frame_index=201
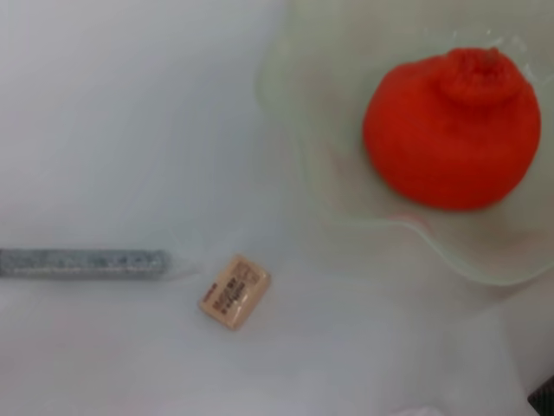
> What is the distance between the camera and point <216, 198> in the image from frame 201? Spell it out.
Two hundred eighty-eight millimetres
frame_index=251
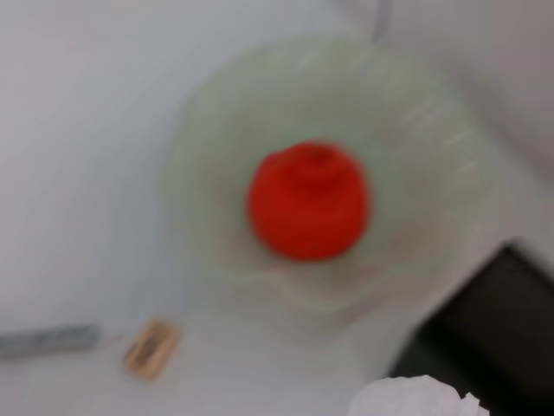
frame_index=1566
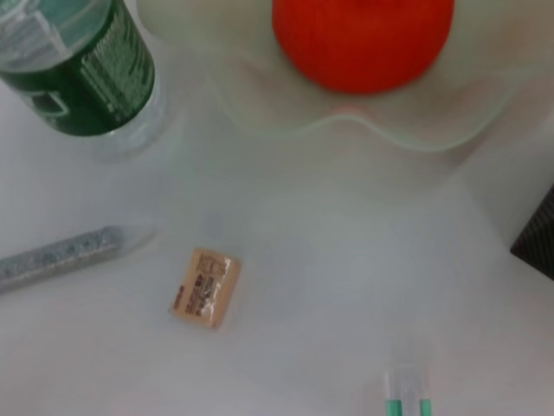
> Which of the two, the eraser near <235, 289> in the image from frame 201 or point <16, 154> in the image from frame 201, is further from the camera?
Point <16, 154> in the image from frame 201
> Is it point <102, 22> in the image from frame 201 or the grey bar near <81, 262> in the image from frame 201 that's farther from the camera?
Point <102, 22> in the image from frame 201
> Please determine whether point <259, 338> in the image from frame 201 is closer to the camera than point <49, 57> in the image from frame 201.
Yes
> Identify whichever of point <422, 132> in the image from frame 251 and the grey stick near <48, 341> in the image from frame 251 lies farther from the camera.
Point <422, 132> in the image from frame 251
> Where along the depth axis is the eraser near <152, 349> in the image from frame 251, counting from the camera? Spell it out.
Three hundred twenty-seven millimetres
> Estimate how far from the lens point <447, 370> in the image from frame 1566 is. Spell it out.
Two hundred twenty-seven millimetres
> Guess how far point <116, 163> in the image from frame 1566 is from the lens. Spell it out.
Two hundred sixty-eight millimetres
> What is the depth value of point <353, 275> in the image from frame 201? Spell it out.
Two hundred sixty-eight millimetres
